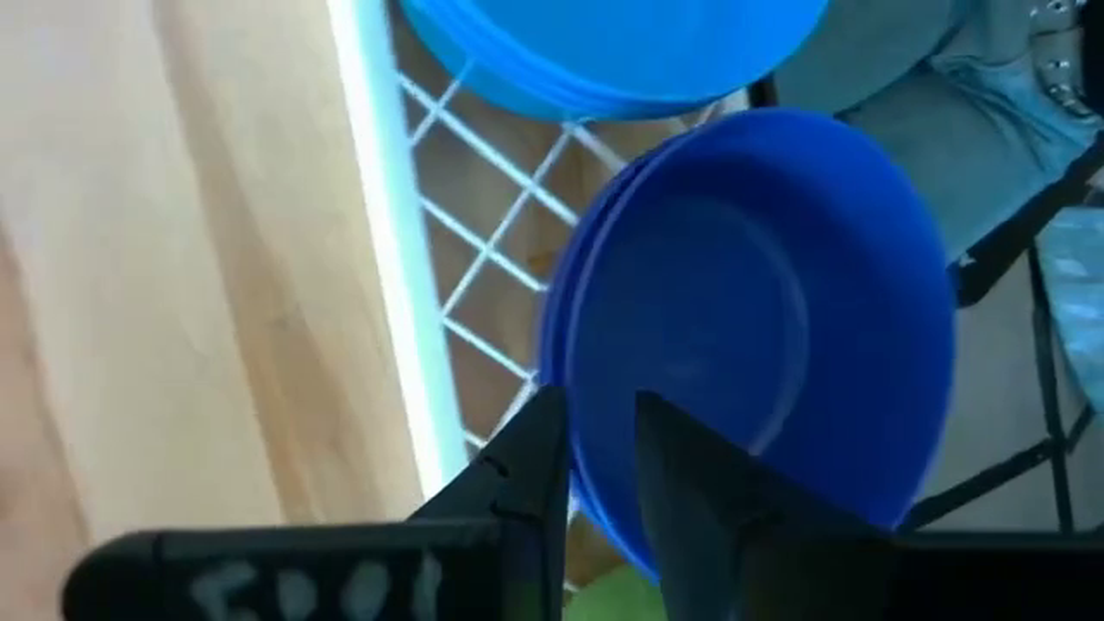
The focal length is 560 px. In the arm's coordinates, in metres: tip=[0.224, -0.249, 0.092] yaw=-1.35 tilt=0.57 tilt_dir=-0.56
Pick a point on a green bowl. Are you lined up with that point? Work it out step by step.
Green bowl: at (594, 594)
Spot straight below the gripper: (496, 387)
Offset right in the image ≈ 0.032 m
Offset up in the image ≈ -0.068 m
Image right, in the arm's axes = (cos(yaw), sin(yaw)) = (cos(-1.35), sin(-1.35)) = (0.219, -0.976)
Image up, in the arm's axes = (-sin(yaw), cos(yaw)) = (0.976, 0.219)
Move = offset right × image right + offset up × image up = 0.032 × (0.219, -0.976) + (-0.068) × (0.976, 0.219) = (-0.059, -0.046) m
New position = tip + move = (0.224, -0.249) + (-0.059, -0.046) = (0.165, -0.295) m
Distance to move = √((-0.059)² + (-0.046)²) = 0.075 m
Lined up (within 0.02 m)? 0.075 ≥ 0.02, so no
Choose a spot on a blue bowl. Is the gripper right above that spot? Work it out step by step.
Blue bowl: at (602, 50)
Spot straight below the gripper: (496, 387)
Offset right in the image ≈ 0.001 m
Offset up in the image ≈ 0.075 m
Image right, in the arm's axes = (cos(yaw), sin(yaw)) = (cos(-1.35), sin(-1.35)) = (0.219, -0.976)
Image up, in the arm's axes = (-sin(yaw), cos(yaw)) = (0.976, 0.219)
Move = offset right × image right + offset up × image up = 0.001 × (0.219, -0.976) + 0.075 × (0.976, 0.219) = (0.073, 0.015) m
New position = tip + move = (0.224, -0.249) + (0.073, 0.015) = (0.297, -0.234) m
Distance to move = √(0.073² + 0.015²) = 0.075 m
Lined up (within 0.02 m)? 0.075 ≥ 0.02, so no
